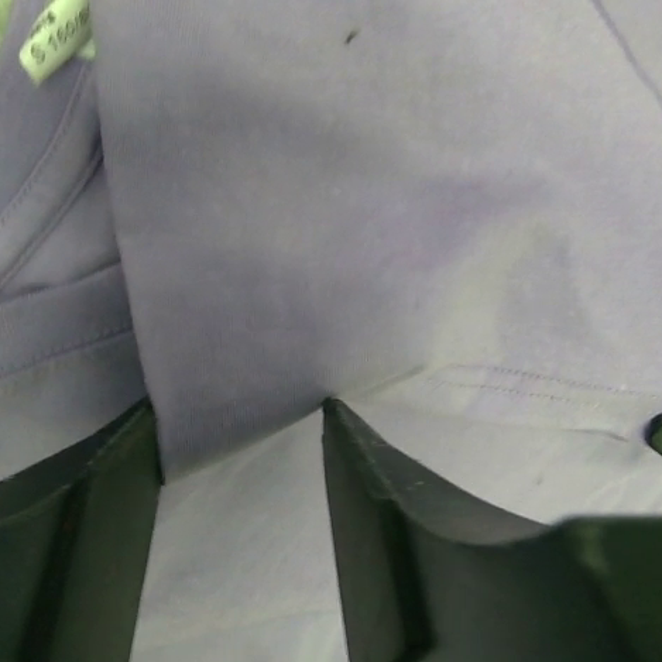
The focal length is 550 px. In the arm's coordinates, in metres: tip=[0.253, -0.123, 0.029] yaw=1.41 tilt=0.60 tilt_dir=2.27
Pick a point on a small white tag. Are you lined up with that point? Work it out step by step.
Small white tag: pixel (62, 31)
Going straight down, the gripper lands at: (244, 407)
Gap right in the picture ≈ -0.034 m
Gap up in the picture ≈ 0.089 m
Picture right, in the arm's axes = (cos(yaw), sin(yaw)) = (cos(1.41), sin(1.41)) = (0.160, 0.987)
Picture up, in the arm's axes = (-sin(yaw), cos(yaw)) = (-0.987, 0.160)
Move = gap right * picture right + gap up * picture up = -0.034 * (0.160, 0.987) + 0.089 * (-0.987, 0.160) = (-0.093, -0.019) m
Goal = tip + move = (0.253, -0.123) + (-0.093, -0.019) = (0.160, -0.142) m
Length of the move = sqrt((-0.093)^2 + (-0.019)^2) = 0.095 m
Lined up (within 0.02 m)? 0.095 >= 0.02, so no
